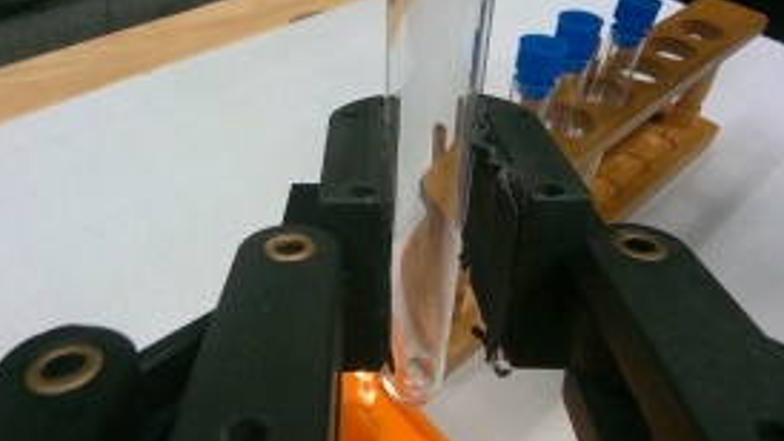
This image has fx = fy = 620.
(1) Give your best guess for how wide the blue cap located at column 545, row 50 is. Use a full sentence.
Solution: The blue cap located at column 545, row 50 has a width of 0.6in.
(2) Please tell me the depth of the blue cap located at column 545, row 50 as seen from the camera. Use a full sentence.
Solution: The blue cap located at column 545, row 50 is at a depth of 8.2in.
